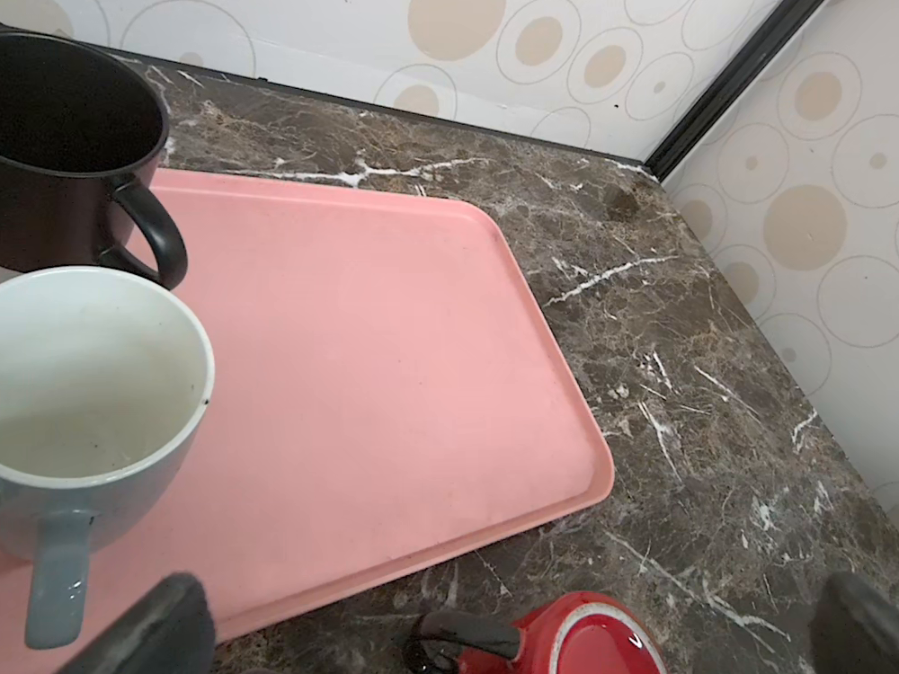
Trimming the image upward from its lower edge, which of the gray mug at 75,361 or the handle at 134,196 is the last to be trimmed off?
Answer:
The handle
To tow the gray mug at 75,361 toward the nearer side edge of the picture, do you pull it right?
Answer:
No
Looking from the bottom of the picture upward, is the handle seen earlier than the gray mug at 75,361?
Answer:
No
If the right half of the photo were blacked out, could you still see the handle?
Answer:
Yes
